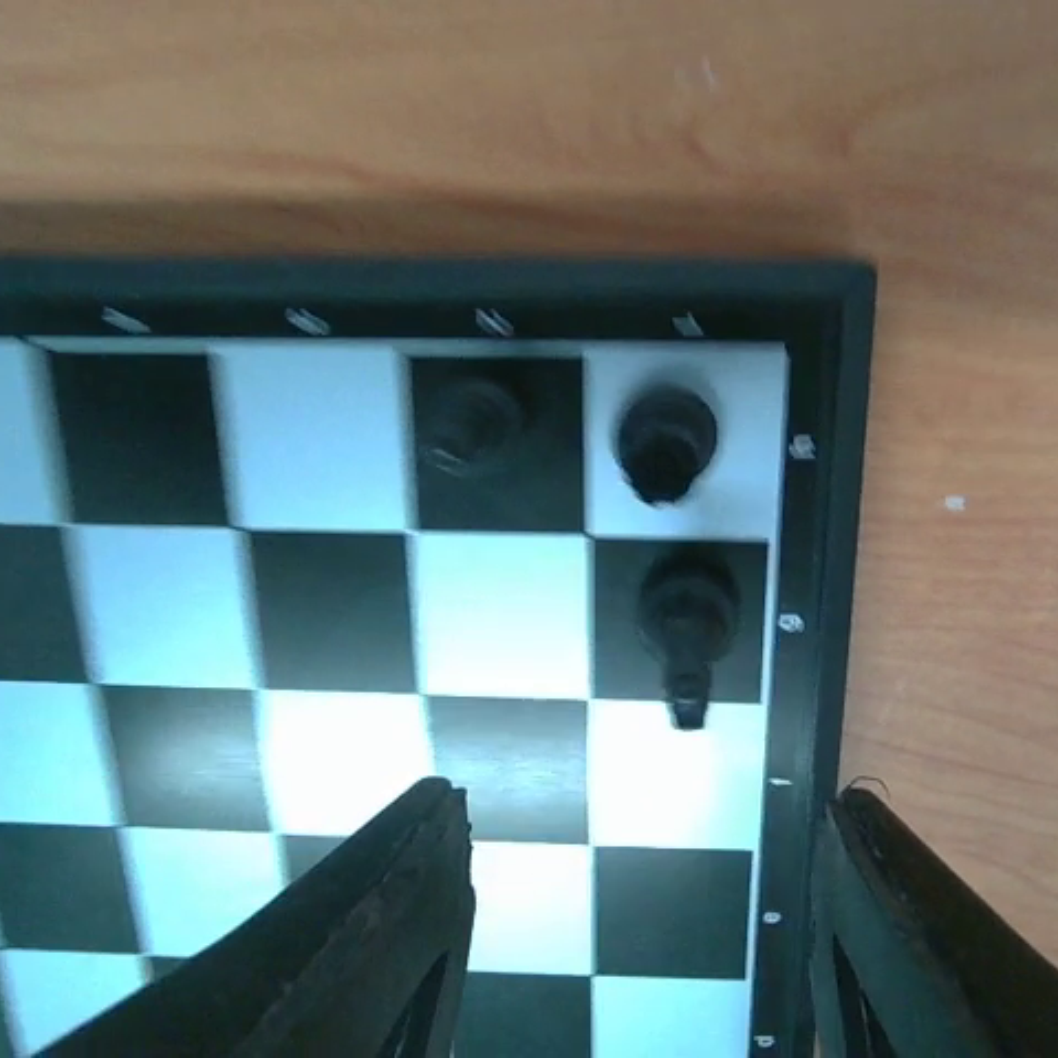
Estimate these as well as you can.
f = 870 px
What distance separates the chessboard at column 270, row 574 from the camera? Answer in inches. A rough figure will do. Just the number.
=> 6
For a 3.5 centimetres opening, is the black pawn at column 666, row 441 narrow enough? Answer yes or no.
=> yes
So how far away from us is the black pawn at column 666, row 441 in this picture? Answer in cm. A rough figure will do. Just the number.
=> 14
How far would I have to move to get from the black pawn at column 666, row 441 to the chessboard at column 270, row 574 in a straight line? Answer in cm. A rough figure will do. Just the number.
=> 8
